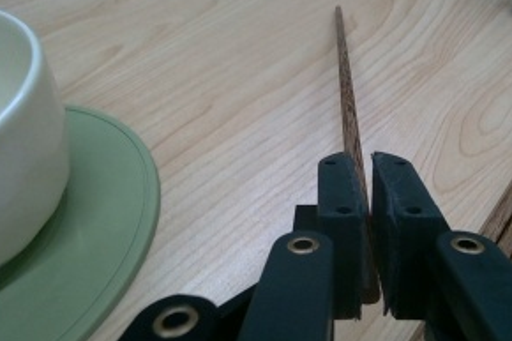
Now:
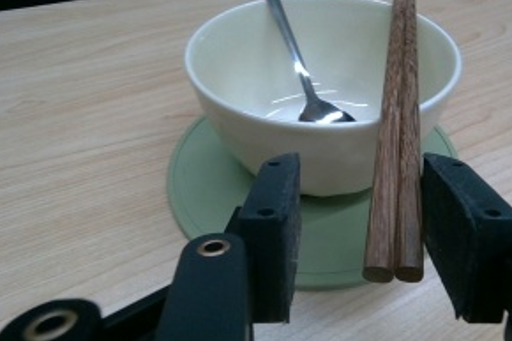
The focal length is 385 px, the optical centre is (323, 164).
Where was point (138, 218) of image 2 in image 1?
out of view
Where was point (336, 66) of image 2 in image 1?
out of view
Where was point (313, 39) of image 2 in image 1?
out of view
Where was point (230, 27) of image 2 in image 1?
out of view
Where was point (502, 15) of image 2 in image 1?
out of view
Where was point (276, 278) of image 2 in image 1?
on the gripper
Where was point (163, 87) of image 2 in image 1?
out of view
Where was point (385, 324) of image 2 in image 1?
out of view
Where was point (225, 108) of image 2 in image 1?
out of view
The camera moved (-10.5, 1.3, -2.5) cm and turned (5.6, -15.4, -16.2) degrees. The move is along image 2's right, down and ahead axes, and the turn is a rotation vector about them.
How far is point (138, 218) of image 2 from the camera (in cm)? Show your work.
Match in image 1: out of view, so can't triangulate
Depth by eye ≈ 18.7 cm
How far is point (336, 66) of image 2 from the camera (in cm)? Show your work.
Match in image 1: out of view, so can't triangulate
Depth by eye ≈ 23.0 cm
